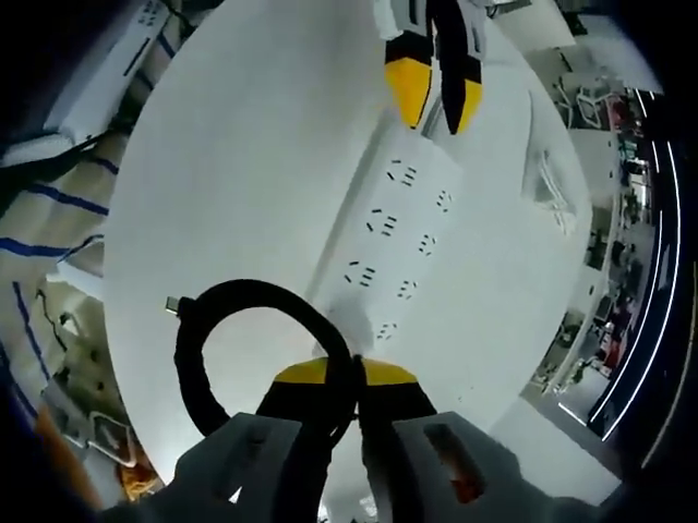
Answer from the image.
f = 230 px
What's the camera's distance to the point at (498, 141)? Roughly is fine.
24 centimetres
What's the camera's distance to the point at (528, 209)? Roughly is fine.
30 centimetres
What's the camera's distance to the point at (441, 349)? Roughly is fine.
31 centimetres
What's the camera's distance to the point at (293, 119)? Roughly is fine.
16 centimetres
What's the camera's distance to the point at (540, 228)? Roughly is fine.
34 centimetres
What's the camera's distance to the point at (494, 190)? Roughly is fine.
26 centimetres
